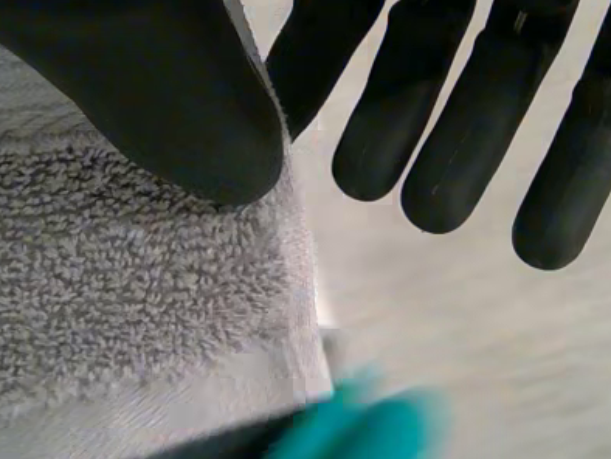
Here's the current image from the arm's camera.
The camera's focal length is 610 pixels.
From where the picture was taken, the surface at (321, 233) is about 62.4 cm away.
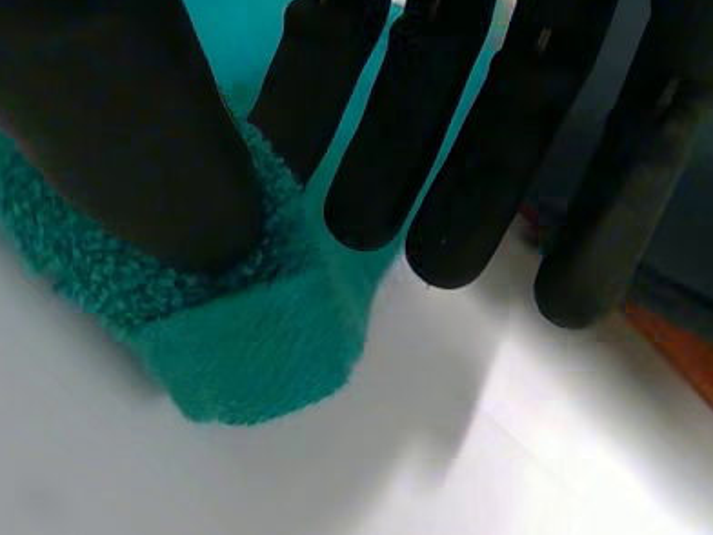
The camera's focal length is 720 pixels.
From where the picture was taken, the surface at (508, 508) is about 16.4 cm away.
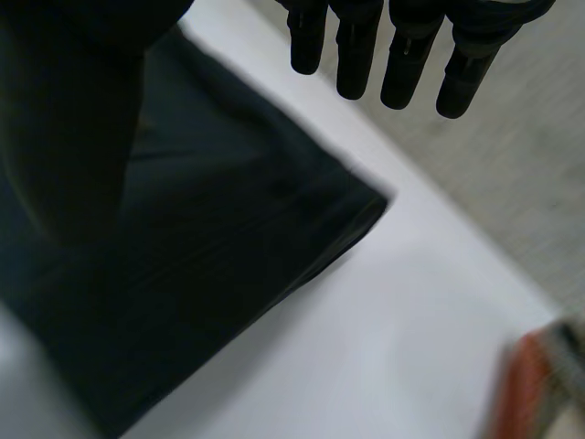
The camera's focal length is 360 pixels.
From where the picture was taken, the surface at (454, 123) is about 56.1 cm away.
